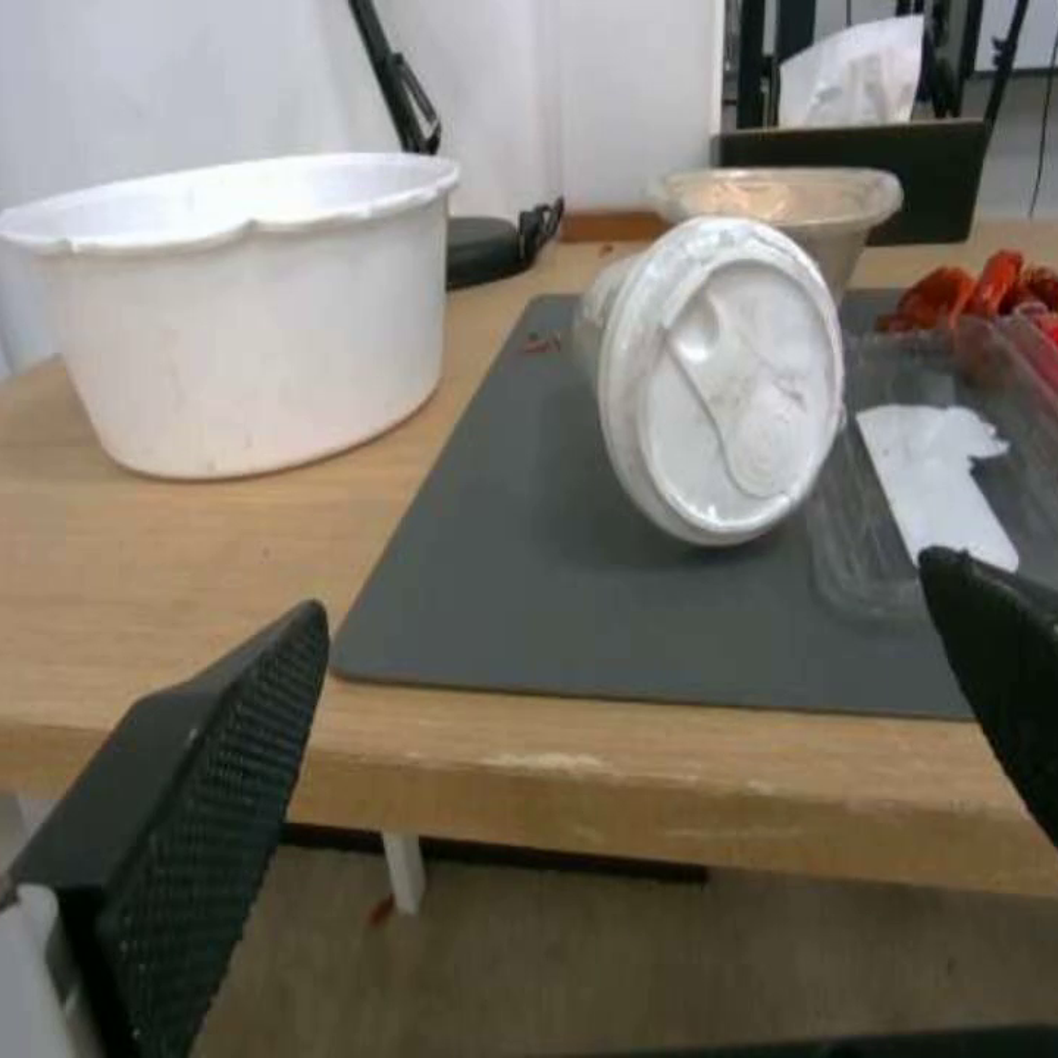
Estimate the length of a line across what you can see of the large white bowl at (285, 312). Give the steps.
Actual span ≈ 18.2 cm
Endpoints: (60, 345), (444, 290)
Apparent span = √((444 - 60)² + (345 - 290)²) = 388 px
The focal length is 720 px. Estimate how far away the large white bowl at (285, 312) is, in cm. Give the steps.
Distance = focal length · actual span / apparent span = 720 · 18.2 / 388 = 33.8 cm
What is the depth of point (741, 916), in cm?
104.2
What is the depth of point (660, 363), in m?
0.233
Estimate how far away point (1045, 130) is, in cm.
237.4
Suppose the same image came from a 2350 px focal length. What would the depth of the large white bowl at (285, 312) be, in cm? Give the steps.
Distance = focal length · actual span / apparent span = 2350 · 18.2 / 388 = 110.2 cm
